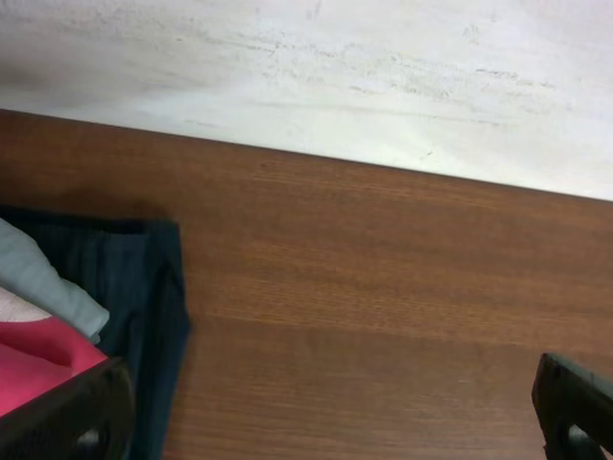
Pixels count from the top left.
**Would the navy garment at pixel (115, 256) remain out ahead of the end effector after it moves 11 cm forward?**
yes

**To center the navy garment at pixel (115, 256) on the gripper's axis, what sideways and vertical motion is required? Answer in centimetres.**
left by 15.2 cm, down by 6.8 cm

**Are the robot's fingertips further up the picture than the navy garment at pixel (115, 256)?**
no

